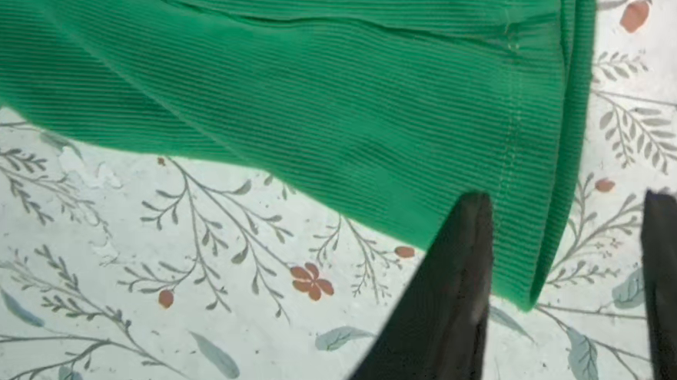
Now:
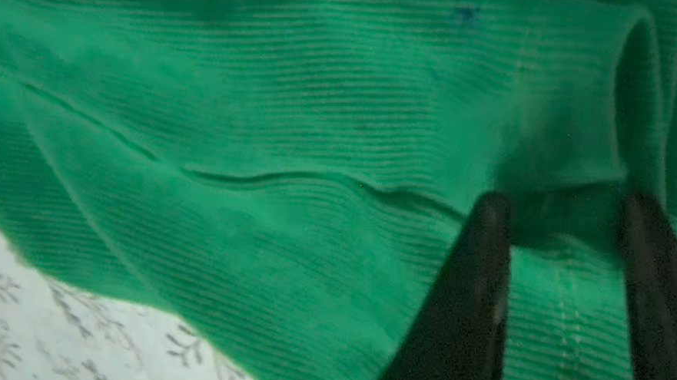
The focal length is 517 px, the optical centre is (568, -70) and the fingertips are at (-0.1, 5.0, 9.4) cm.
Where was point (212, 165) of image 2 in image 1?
[259, 10]
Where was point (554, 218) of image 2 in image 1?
[514, 38]
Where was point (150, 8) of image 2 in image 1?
out of view
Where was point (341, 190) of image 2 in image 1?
[355, 29]
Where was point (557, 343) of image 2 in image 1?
[505, 121]
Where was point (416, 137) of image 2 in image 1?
out of view
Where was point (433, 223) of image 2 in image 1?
[431, 46]
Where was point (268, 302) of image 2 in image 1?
[286, 118]
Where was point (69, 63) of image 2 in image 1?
out of view
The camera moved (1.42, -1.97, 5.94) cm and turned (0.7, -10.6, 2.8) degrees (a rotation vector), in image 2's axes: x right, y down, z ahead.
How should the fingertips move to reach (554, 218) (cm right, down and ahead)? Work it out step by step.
Same point in image 1: (514, 38)
Lens distortion: small
Without the rotation = (514, 38) rotated by (-0.7, 10.6, -2.8) degrees = (615, 45)
Shift in y = 45 - 218 = -173 px
Pixels from centre = 45 - (-70) = 115 px
Depth = (focal length * move down - pixels from centre * move ahead) / shift = (517 * (-1.97) - 115 * 5.94) / (-173) = (-1018.49 - 683.1) / (-173) = -1701.59 / (-173) = 9.8 cm
Right of the camera ≈ -0.3 cm
Down from the camera ≈ 5.1 cm
Offset = (right, down, depth) - fingertips = (-0.3, 5.1, 9.8) - (-0.1, 5.0, 9.4) = (-0.2, 0.1, 0.4) cm
Between the fingers? yes
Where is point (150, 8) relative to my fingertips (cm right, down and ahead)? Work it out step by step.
Same point in image 1: out of view, so can't triangulate
Depth by eye ≈ 11.3 cm
Right of the camera = (x - centre x) * depth / focal length = (150 - 568) * 11.3 / 517 = -9.1 cm
Down from the camera = (y - centre y) * depth / focal length = (8 - (-70)) * 11.3 / 517 = 1.7 cm
Offset = (right, down, depth) - fingertips = (-9.1, 1.7, 11.3) - (-0.1, 5.0, 9.4) = (-9.0, -3.3, 1.9) cm
Between the fingers? no
